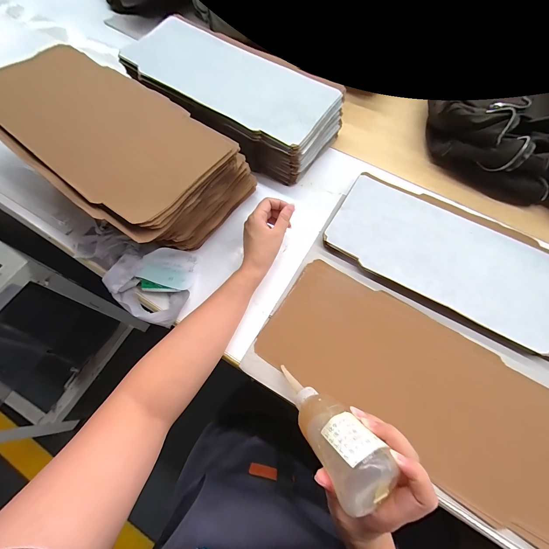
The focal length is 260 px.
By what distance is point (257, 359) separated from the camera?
37.5 cm

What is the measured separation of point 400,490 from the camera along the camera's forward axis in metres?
0.241

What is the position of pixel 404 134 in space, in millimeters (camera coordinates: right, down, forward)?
(281, -302, 571)

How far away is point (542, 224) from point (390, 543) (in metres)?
0.567

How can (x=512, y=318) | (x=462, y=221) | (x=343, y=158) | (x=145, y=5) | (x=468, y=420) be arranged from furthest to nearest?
(x=145, y=5) → (x=343, y=158) → (x=462, y=221) → (x=512, y=318) → (x=468, y=420)

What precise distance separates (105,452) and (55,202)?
1.436 ft

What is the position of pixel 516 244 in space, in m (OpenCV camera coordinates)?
(0.405, -0.051, 0.443)

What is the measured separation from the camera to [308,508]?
0.343 metres

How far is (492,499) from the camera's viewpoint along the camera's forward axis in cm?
31.9

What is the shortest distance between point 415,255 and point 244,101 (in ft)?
1.346

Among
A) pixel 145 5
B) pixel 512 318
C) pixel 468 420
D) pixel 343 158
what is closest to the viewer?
pixel 468 420

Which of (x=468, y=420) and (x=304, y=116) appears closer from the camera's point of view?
(x=468, y=420)

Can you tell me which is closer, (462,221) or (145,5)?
(462,221)

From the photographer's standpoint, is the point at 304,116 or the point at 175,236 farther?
the point at 304,116

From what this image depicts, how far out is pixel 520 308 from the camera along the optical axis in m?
0.398

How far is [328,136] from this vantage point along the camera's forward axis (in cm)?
51.5

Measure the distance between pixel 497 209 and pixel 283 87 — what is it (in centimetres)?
46.3

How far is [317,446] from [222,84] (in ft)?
1.969

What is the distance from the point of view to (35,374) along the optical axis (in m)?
0.790

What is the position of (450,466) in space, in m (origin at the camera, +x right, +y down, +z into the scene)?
(0.228, 0.248, 0.342)

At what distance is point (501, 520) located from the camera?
0.309 metres

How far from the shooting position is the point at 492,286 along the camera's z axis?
1.352 feet

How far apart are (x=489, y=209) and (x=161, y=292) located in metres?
0.599
